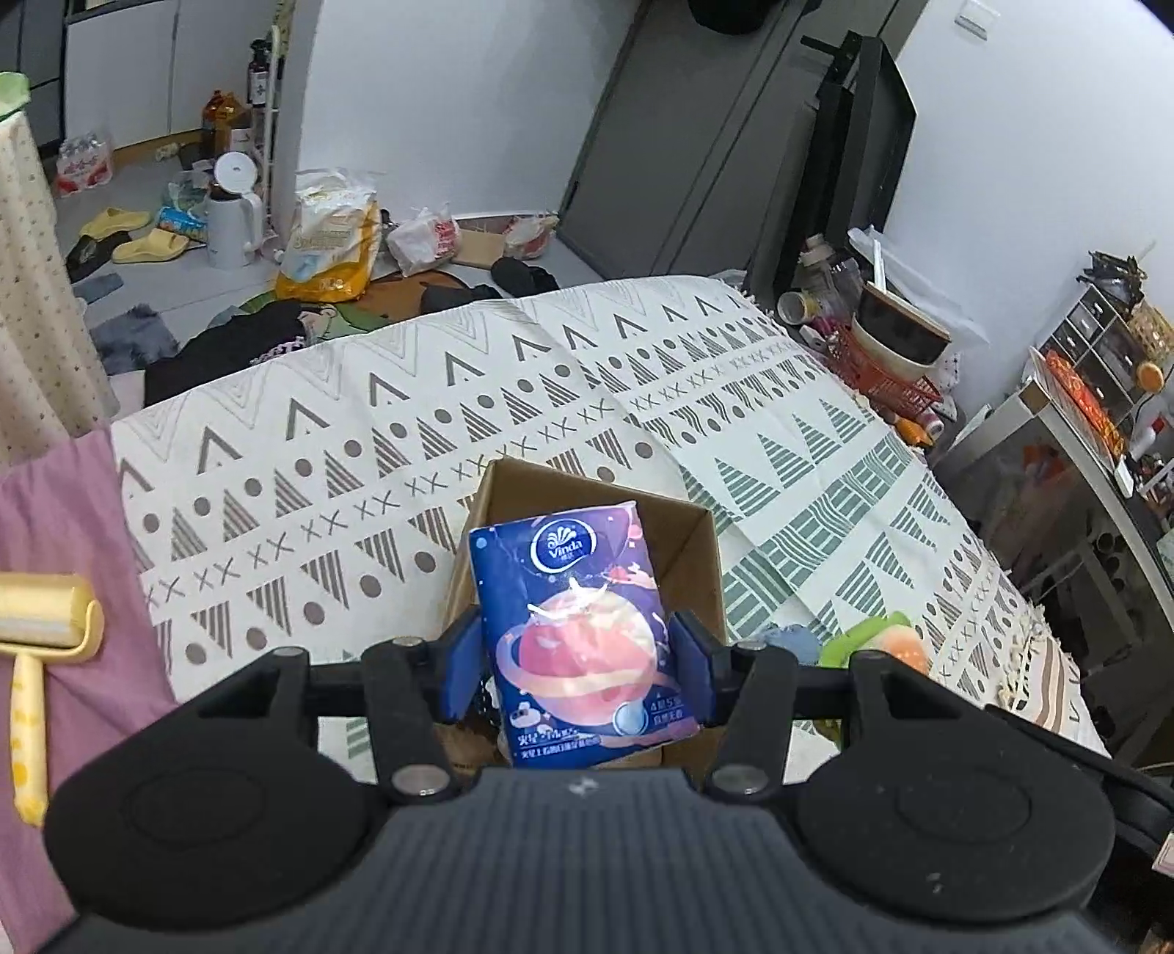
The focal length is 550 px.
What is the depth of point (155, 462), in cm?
34.5
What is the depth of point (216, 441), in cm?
37.8
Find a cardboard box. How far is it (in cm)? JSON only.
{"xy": [515, 488], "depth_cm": 35.4}
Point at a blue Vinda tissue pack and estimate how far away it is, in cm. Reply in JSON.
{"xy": [572, 617], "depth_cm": 13.2}
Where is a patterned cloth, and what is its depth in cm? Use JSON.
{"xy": [299, 494], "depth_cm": 38.5}
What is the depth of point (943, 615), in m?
0.506
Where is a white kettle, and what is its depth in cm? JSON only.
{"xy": [234, 207], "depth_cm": 101.0}
